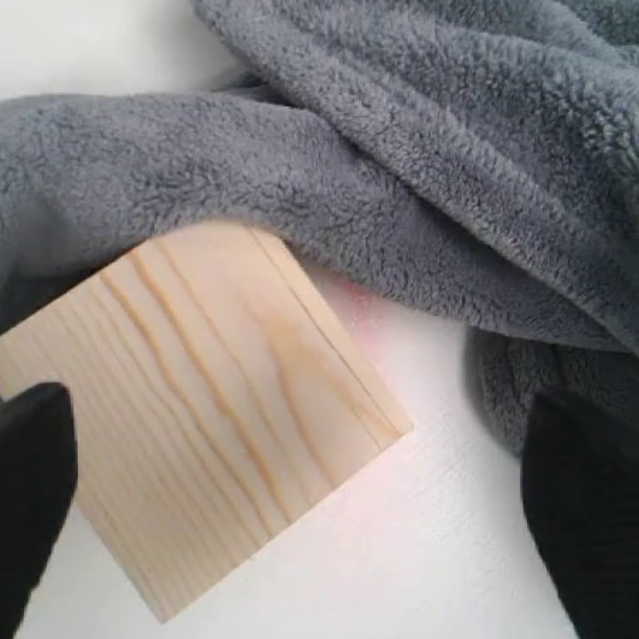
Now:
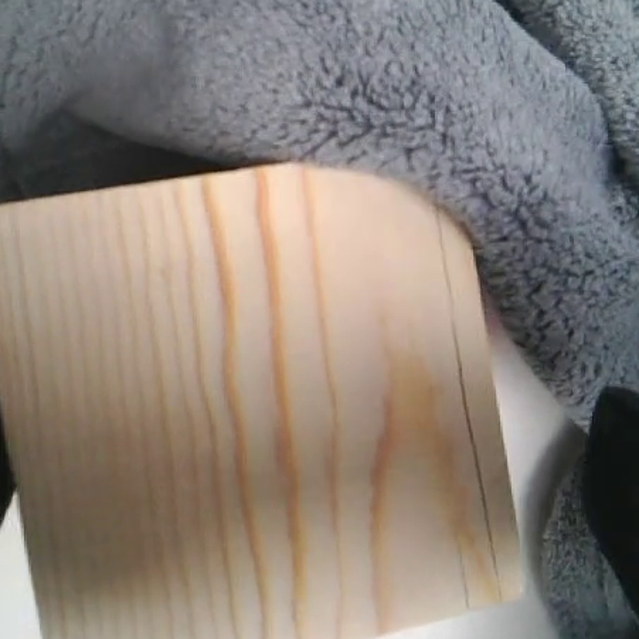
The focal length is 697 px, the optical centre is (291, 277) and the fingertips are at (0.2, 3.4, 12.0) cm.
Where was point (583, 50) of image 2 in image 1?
[302, 91]
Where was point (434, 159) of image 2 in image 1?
[218, 200]
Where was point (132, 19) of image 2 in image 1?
[20, 204]
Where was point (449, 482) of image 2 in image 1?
[329, 376]
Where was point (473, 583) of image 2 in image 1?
[375, 430]
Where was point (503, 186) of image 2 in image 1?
[264, 196]
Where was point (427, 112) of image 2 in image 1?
[201, 177]
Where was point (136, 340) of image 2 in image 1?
[106, 388]
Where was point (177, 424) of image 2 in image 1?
[151, 421]
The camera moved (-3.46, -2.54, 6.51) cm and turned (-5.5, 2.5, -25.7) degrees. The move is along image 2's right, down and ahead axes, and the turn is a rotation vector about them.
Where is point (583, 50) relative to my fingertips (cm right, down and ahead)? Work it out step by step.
In image 1: (302, 91)
Lens distortion: small
Without the rotation = (302, 91) rotated by (5.5, -2.5, 25.7) degrees = (369, 37)
Disparity in x = 369 - 583 = -214 px
Pixels from centre = 369 - 291 = 78 px
Depth = (focal length * move right - pixels from centre * move ahead) / disparity = (697 * (-3.46) - 78 * 6.51) / (-214) = (-2411.62 - 507.78) / (-214) = -2919.4 / (-214) = 13.6 cm
Right of the camera = (x - centre x) * depth / focal length = (583 - 291) * 13.6 / 697 = 5.7 cm
Down from the camera = (y - centre y) * depth / focal length = (50 - 277) * 13.6 / 697 = -4.4 cm
Offset = (right, down, depth) - fingertips = (5.7, -4.4, 13.6) - (0.2, 3.4, 12.0) = (5.5, -7.8, 1.6) cm
If I closed now, would that point be between the fingertips? no
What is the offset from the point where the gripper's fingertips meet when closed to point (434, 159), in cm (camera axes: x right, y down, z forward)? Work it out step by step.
In image 1: (218, 200)
Lens distortion: small
Without the rotation = (218, 200) rotated by (5.5, -2.5, 25.7) degrees = (243, 102)
Disparity in x = 243 - 434 = -191 px
Pixels from centre = 243 - 291 = -48 px
Depth = (focal length * move right - pixels from centre * move ahead) / disparity = (697 * (-3.46) - (-48) * 6.51) / (-191) = (-2411.62 - (-312.48)) / (-191) = -2099.14 / (-191) = 11.0 cm
Right of the camera = (x - centre x) * depth / focal length = (434 - 291) * 11.0 / 697 = 2.3 cm
Down from the camera = (y - centre y) * depth / focal length = (159 - 277) * 11.0 / 697 = -1.9 cm
Offset = (right, down, depth) - fingertips = (2.3, -1.9, 11.0) - (0.2, 3.4, 12.0) = (2.1, -5.3, -1.0) cm
If I closed now, would that point be between the fingertips? no
